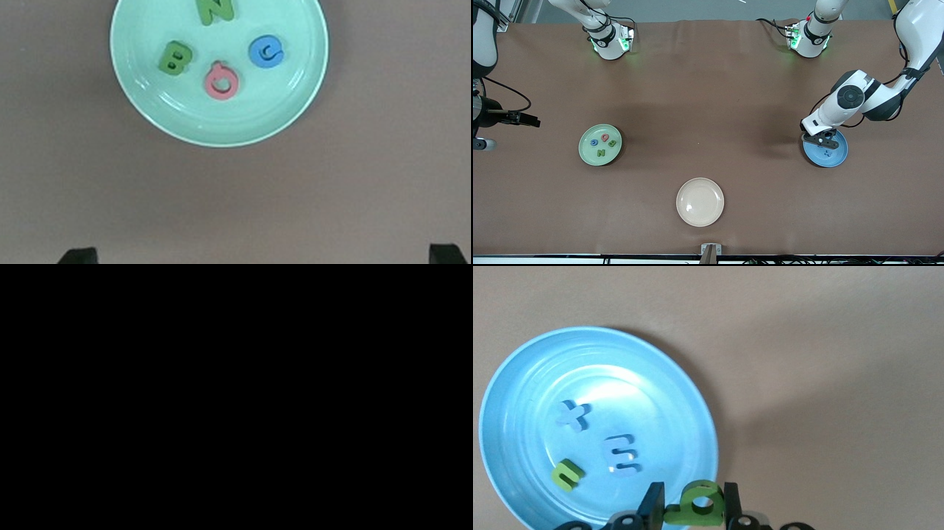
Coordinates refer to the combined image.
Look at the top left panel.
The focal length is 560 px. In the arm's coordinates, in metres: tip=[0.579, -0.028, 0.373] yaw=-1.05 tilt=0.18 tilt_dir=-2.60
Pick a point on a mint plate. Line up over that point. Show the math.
Mint plate: at (146, 96)
Spot straight below the gripper: (282, 1)
Offset right in the image ≈ -0.131 m
Offset up in the image ≈ -0.086 m
Image right, in the arm's axes = (cos(yaw), sin(yaw)) = (cos(-1.05), sin(-1.05)) = (0.498, -0.867)
Image up, in the arm's axes = (-sin(yaw), cos(yaw)) = (0.867, 0.498)
Move = offset right * image right + offset up * image up = -0.131 * (0.498, -0.867) + (-0.086) * (0.867, 0.498) = (-0.140, 0.071) m
Goal = tip + move = (0.579, -0.028) + (-0.140, 0.071) = (0.439, 0.043) m
Length of the move = sqrt((-0.140)^2 + 0.071^2) = 0.157 m
Lined up before the move (within 0.02 m)? 0.157 >= 0.02, so no
